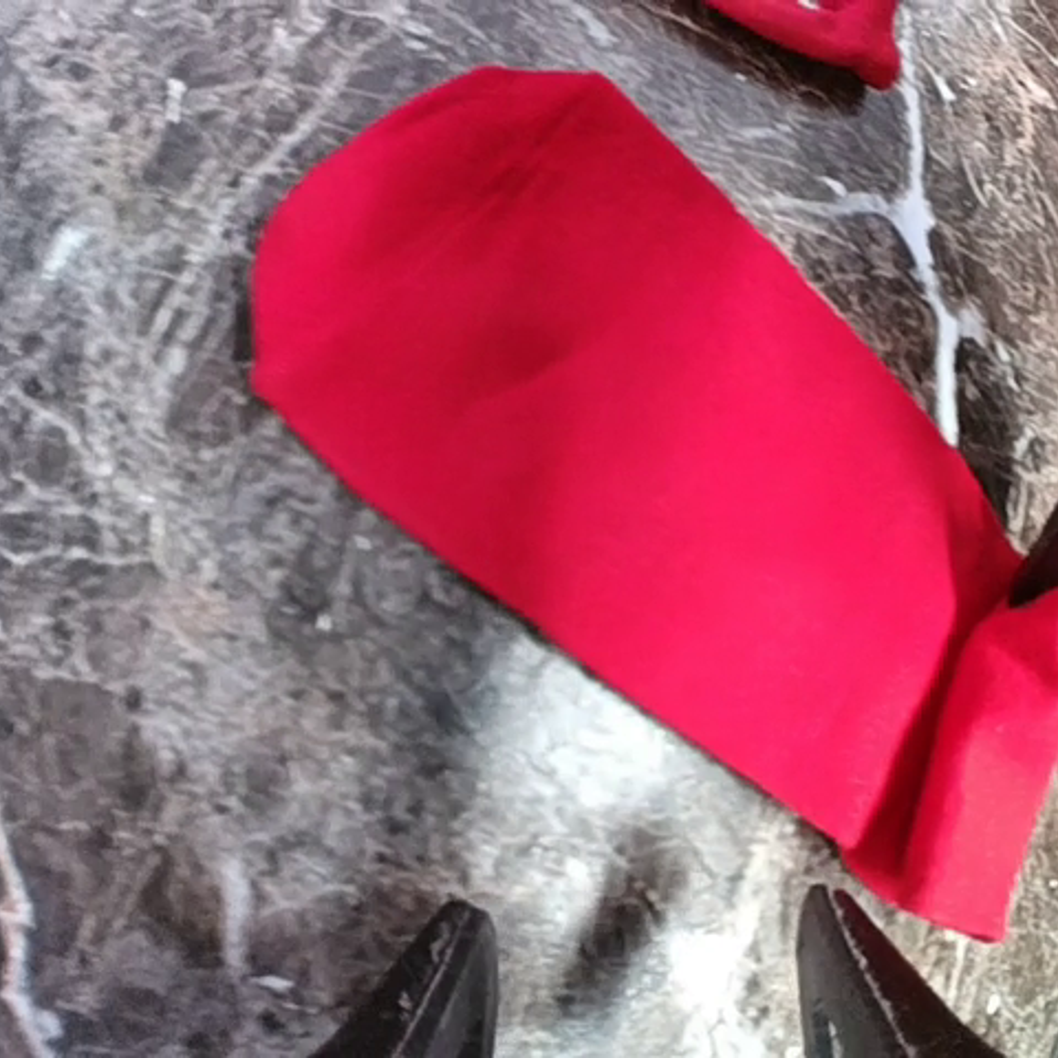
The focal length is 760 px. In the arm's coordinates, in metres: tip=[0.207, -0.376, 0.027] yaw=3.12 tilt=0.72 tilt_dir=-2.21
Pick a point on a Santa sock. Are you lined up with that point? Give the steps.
Santa sock: pixel (527, 331)
Going straight down, the gripper lands at: (597, 893)
Gap right in the picture ≈ -0.012 m
Gap up in the picture ≈ 0.082 m
Picture right, in the arm's axes = (cos(yaw), sin(yaw)) = (cos(3.12), sin(3.12)) = (-1.000, 0.022)
Picture up, in the arm's axes = (-sin(yaw), cos(yaw)) = (-0.022, -1.000)
Move = gap right * picture right + gap up * picture up = -0.012 * (-1.000, 0.022) + 0.082 * (-0.022, -1.000) = (0.010, -0.082) m
New position = tip + move = (0.207, -0.376) + (0.010, -0.082) = (0.217, -0.458) m
Length of the move = sqrt(0.010^2 + (-0.082)^2) = 0.083 m
Lined up (within 0.02 m)? 0.083 >= 0.02, so no
